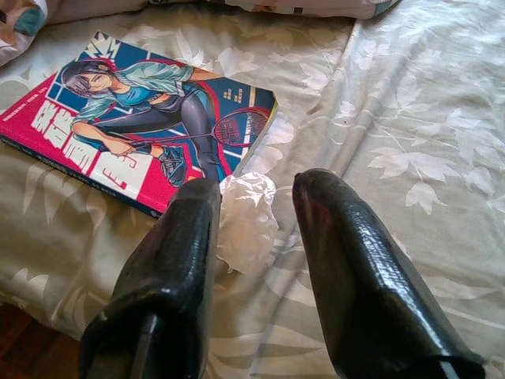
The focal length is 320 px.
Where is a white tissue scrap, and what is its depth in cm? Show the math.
Position in the image: (248, 224)
Edge pixels: (246, 273), (250, 172)
Span in pixels = √((250 - 246)² + (273 - 172)²) = 101 px
Real span ≈ 7.1 cm
Depth = focal length × real span / span in pixels = 320 × 7.1 / 101 = 22.5 cm
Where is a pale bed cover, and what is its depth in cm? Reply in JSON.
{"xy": [391, 100], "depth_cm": 32.5}
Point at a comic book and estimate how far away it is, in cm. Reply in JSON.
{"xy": [137, 122], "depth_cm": 27.6}
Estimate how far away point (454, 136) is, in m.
0.30
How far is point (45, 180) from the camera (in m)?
0.25
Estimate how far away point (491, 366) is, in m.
0.20
